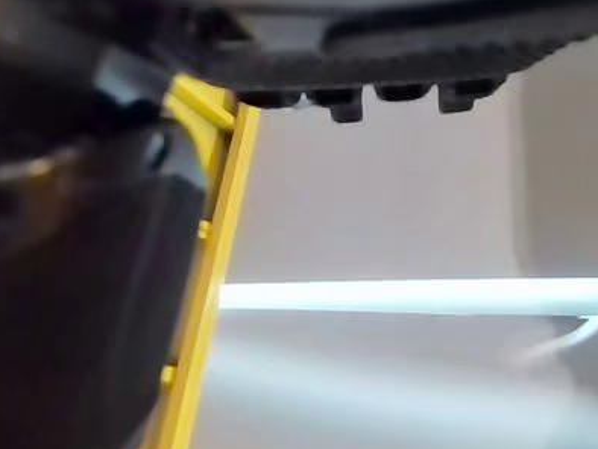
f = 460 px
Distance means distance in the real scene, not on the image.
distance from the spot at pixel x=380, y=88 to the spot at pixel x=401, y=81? approx. 1.0 cm
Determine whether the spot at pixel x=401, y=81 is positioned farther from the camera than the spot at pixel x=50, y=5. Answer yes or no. yes
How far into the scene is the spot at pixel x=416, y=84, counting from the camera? approx. 7.9 cm
